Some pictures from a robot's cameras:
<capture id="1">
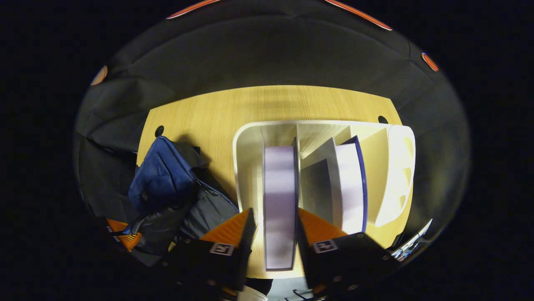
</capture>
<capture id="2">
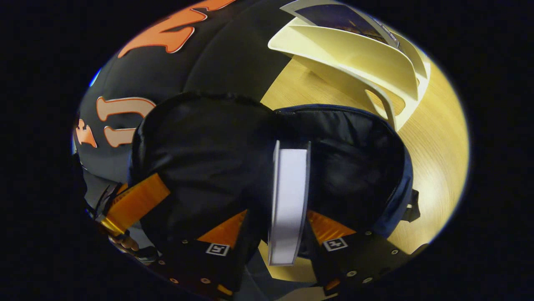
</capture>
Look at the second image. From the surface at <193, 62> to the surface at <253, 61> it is 8.5in.
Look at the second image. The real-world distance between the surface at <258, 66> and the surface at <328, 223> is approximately 21.1in.
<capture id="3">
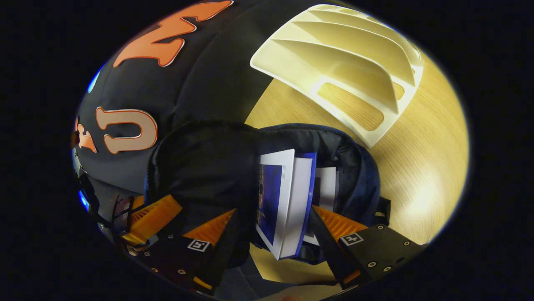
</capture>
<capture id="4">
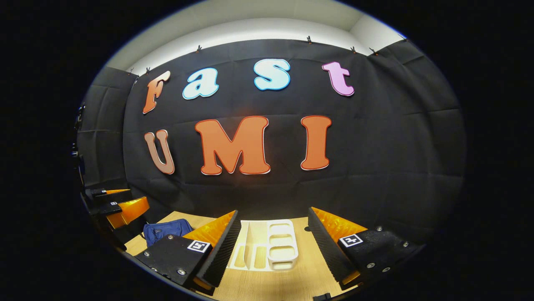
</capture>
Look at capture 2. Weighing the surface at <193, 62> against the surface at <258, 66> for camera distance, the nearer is the surface at <193, 62>.
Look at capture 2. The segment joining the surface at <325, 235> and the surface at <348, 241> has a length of 0.7in.
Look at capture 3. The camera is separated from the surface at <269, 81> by 17.9in.
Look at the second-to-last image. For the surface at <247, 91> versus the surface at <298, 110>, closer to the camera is the surface at <298, 110>.
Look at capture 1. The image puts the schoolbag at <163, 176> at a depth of 10.5in.
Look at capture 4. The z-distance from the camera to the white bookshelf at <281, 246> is 15.4in.
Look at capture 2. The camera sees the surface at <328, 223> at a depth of 3.3in.
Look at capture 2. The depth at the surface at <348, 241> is 2.0in.
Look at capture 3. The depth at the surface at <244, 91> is 16.9in.
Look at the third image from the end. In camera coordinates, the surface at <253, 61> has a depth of 14.8in.
